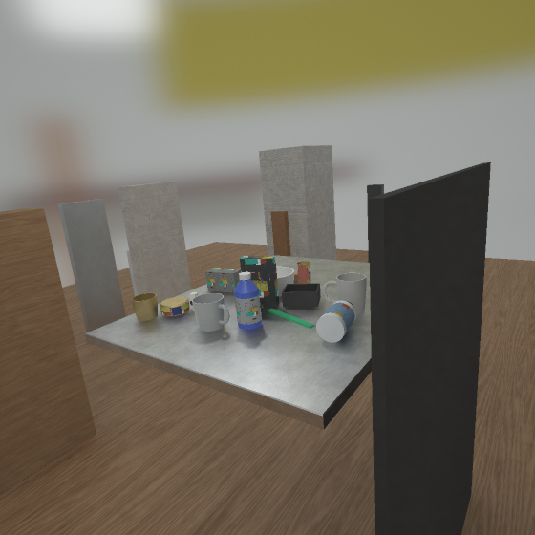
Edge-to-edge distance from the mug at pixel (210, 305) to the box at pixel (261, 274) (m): 0.110
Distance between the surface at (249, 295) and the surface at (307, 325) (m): 0.164
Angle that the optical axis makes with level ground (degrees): 15
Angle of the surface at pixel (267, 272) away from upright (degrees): 0
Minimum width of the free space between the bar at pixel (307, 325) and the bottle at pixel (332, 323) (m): 0.040
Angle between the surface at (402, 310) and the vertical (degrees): 0
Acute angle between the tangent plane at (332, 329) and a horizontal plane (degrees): 90
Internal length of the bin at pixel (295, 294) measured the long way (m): 0.094
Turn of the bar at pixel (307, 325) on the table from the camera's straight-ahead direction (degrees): 36
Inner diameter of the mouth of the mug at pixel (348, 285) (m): 0.073
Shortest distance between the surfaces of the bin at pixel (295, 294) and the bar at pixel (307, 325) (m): 0.036
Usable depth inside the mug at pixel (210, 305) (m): 0.077
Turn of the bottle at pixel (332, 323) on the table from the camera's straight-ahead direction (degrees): 29
